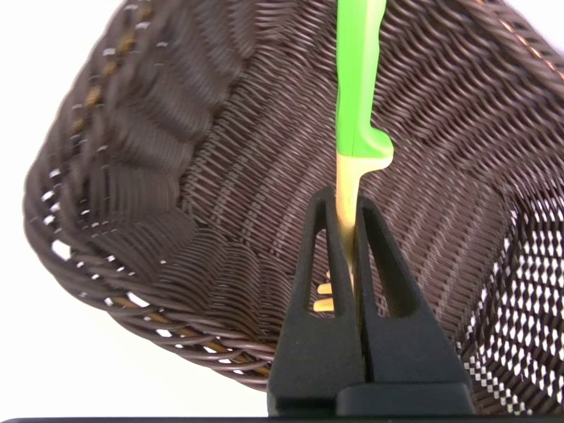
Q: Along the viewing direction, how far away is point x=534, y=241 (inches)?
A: 10.3 inches
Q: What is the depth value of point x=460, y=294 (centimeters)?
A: 27.2 centimeters
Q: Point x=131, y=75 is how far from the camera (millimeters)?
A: 140 millimeters
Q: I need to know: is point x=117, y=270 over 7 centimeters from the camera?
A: yes
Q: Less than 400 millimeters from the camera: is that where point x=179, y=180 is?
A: yes
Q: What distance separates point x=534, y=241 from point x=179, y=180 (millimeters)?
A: 249 millimeters
